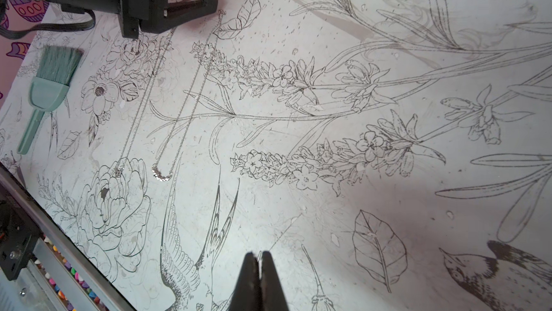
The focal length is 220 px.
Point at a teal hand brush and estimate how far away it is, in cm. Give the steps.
Position in the image: (59, 61)
Endpoints: (21, 154), (64, 47)
Size in pixels = √((64 - 21)² + (154 - 47)²) = 115 px
Actual size ≈ 19.1 cm
Depth = focal length × actual size / size in pixels = 220 × 19.1 / 115 = 36.5 cm
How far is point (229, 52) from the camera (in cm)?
25.1
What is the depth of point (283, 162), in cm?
19.7
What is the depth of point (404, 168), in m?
0.160
